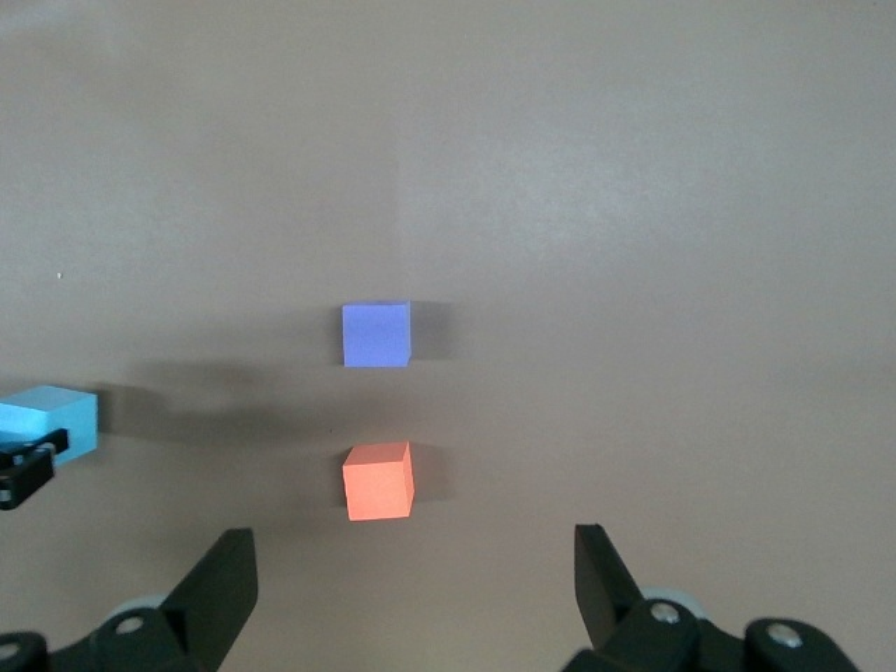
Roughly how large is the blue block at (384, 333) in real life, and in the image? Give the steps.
True size ~ 6.5 cm
Edge pixels: (343, 333), (410, 333)
Size in pixels = 410 - 343 = 67 px
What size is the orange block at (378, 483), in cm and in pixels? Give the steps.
True size ~ 7.6 cm
Edge pixels: (375, 445), (381, 519)
Size in pixels = sqrt((381 - 375)**2 + (519 - 445)**2) = 74 px
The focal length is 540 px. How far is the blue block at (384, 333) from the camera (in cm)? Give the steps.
Distance = focal length * true size / size in pixels = 540 * 6.5 / 67 = 52.4 cm
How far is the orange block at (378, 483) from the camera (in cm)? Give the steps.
Distance = focal length * true size / size in pixels = 540 * 7.6 / 74 = 55.5 cm
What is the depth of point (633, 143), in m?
0.541
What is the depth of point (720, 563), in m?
0.614
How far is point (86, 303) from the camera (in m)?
0.582
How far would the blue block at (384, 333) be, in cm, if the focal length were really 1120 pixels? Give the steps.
Distance = focal length * true size / size in pixels = 1120 * 6.5 / 67 = 108.7 cm
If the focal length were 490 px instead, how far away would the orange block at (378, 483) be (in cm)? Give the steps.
Distance = focal length * true size / size in pixels = 490 * 7.6 / 74 = 50.3 cm
